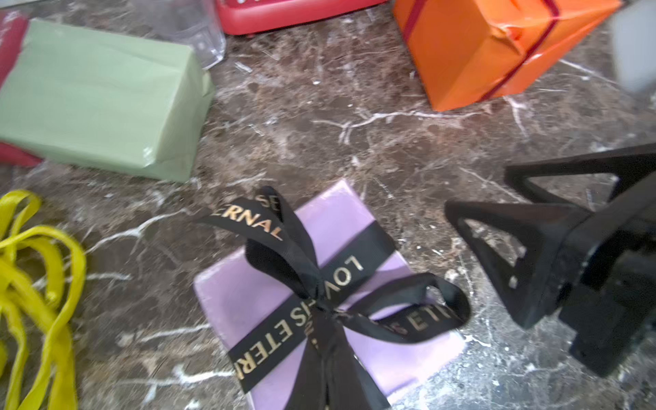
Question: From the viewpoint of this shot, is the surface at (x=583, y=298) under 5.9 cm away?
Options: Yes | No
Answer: No

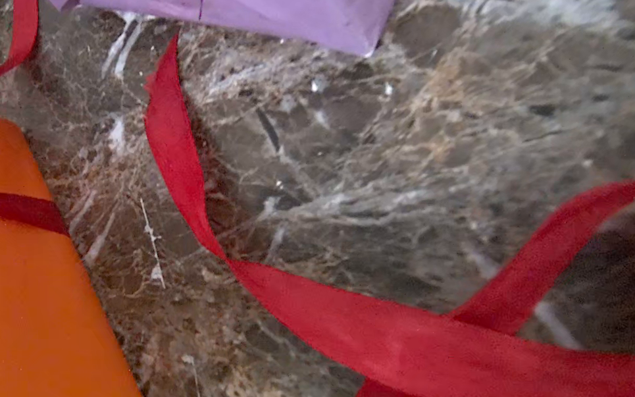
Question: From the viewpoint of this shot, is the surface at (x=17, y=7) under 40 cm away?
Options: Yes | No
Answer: Yes

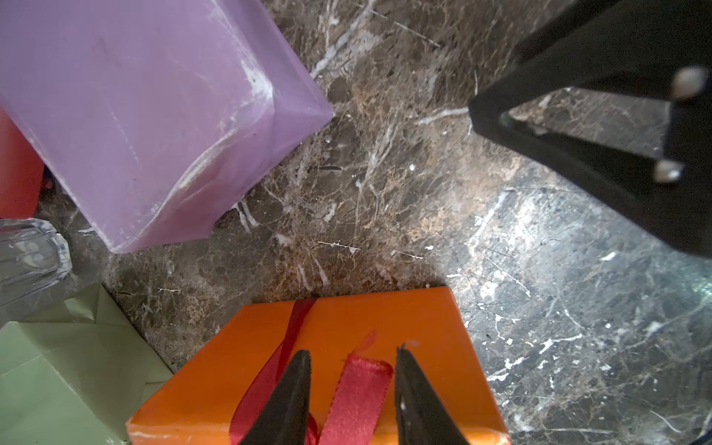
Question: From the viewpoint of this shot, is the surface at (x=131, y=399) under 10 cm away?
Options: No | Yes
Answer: No

